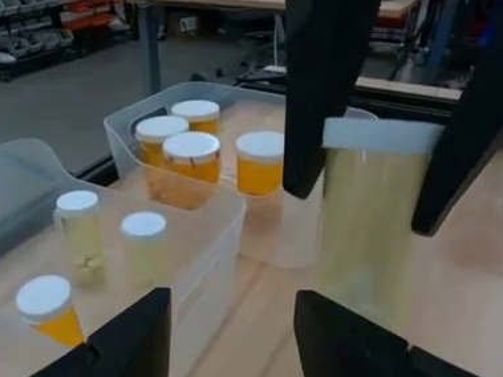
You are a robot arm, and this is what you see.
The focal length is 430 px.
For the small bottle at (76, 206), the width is 2.2 cm.
